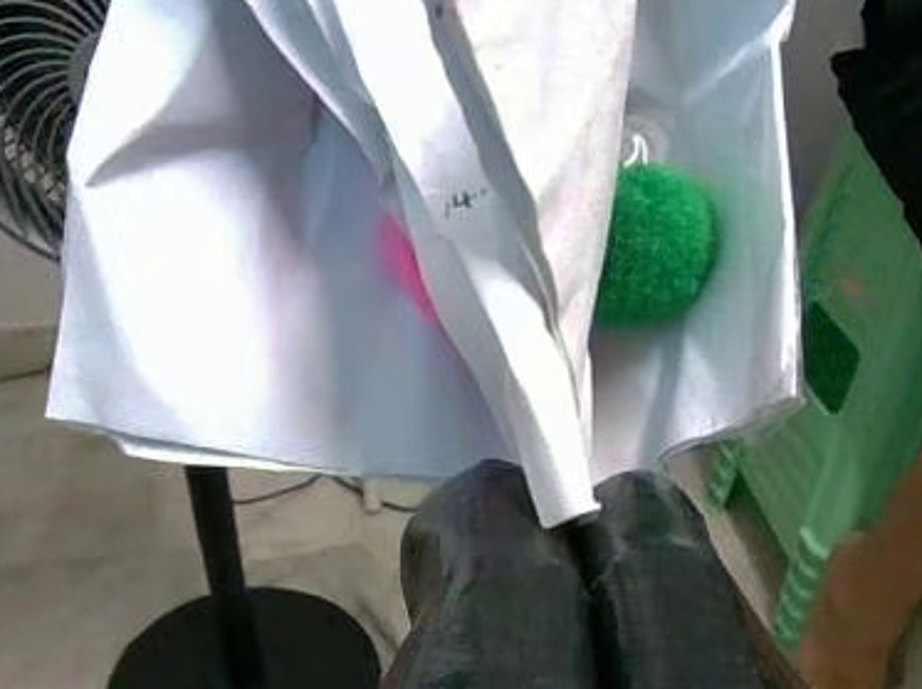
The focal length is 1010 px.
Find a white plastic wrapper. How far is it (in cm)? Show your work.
Pixel: (307, 366)
Endpoints: (70, 204), (789, 204)
Span in the image = 789 - 70 = 719 px
Real span ≈ 9.0 cm
Distance = focal length * real span / span in the image = 1010 * 9.0 / 719 = 12.6 cm
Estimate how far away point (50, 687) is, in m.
1.056
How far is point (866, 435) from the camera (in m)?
1.003
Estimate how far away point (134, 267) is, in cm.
12.8
